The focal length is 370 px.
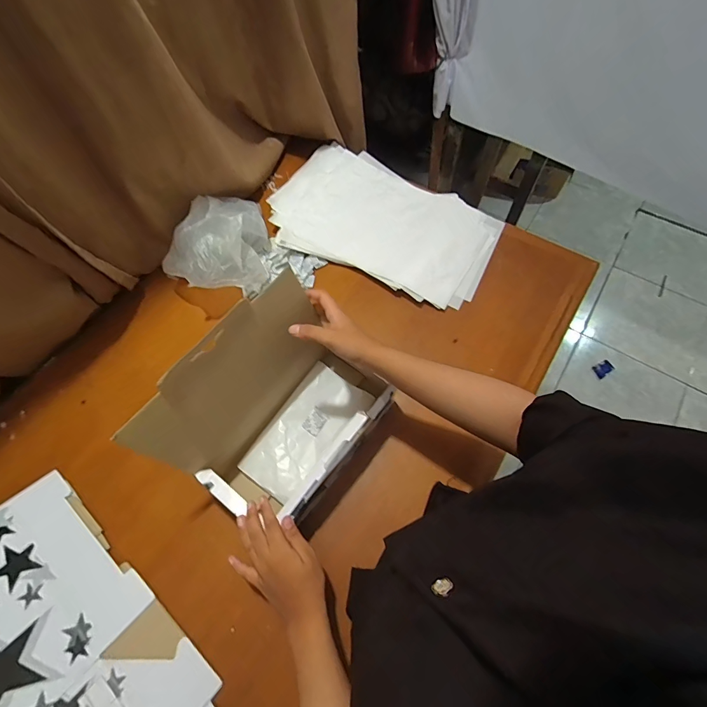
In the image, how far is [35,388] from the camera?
0.69 metres

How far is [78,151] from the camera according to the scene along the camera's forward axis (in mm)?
533

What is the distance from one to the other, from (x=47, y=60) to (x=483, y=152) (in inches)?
54.42

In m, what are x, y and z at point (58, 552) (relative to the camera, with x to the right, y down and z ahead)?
(-0.432, 0.291, 0.549)

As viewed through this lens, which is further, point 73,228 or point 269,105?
point 269,105

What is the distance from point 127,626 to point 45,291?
1.701 feet

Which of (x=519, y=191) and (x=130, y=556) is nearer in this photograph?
(x=130, y=556)

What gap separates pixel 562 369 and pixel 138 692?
1462 millimetres

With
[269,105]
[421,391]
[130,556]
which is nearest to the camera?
[421,391]

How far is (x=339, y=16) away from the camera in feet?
2.21

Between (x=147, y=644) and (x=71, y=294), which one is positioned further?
(x=71, y=294)

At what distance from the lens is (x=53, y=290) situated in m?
0.61

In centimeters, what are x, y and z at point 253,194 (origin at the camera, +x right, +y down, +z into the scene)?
(-22.8, -36.4, 84.2)

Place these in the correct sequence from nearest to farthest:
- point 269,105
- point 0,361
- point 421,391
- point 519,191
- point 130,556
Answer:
1. point 421,391
2. point 130,556
3. point 0,361
4. point 269,105
5. point 519,191

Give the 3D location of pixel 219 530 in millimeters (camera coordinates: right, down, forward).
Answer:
(-207, 273, 577)

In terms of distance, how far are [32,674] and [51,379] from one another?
447 mm

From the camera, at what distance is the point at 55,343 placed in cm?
69.2

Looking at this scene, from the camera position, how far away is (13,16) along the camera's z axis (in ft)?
1.28

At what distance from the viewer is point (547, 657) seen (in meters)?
0.20

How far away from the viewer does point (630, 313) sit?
4.886ft

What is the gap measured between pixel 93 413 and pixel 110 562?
0.25m

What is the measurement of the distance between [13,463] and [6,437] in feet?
0.19

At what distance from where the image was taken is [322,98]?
29.09 inches
